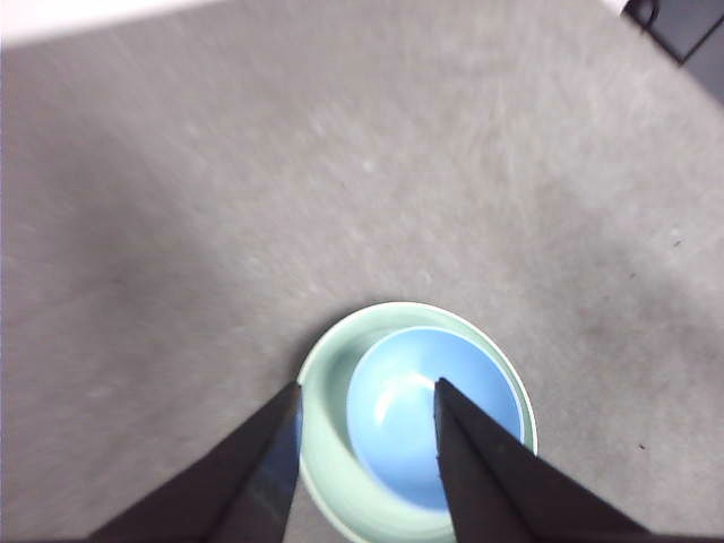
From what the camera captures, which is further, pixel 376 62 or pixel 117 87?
pixel 376 62

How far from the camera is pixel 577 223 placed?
1.887ft

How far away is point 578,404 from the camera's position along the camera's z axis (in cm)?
47.0

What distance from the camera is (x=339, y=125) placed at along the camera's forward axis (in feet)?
1.826

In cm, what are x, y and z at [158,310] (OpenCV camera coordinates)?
(-17.1, 3.1, 41.6)

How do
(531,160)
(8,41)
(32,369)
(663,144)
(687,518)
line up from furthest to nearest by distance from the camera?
(663,144)
(531,160)
(8,41)
(687,518)
(32,369)

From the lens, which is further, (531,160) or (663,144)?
(663,144)

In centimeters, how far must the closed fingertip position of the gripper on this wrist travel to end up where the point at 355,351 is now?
31.9

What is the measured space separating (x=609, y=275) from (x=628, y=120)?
259mm

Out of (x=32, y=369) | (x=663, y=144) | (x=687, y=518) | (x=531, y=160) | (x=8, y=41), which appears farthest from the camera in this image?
(x=663, y=144)

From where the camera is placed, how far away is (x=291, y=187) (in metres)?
0.504

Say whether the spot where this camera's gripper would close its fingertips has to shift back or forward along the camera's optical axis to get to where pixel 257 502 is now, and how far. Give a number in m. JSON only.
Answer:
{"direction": "back", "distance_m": 0.037}

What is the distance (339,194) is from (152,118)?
19.6 centimetres

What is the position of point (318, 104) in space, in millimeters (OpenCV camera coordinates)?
(-57, -184, 563)

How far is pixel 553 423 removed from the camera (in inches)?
17.92

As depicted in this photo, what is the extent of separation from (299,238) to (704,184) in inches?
21.01

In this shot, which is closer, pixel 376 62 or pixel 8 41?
pixel 8 41

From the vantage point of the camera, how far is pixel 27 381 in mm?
369

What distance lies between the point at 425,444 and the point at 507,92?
454 millimetres

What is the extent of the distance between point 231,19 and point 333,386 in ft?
1.432

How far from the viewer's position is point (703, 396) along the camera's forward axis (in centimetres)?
50.8

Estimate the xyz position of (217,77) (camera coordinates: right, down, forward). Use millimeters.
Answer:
(-161, -206, 546)

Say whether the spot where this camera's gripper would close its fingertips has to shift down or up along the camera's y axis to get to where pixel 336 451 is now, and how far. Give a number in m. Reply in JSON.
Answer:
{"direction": "down", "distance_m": 0.108}

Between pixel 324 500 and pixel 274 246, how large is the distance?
0.220 meters

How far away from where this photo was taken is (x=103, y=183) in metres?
0.457

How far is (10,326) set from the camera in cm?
38.3

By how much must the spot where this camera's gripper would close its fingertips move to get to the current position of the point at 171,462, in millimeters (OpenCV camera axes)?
(-143, 106, 245)
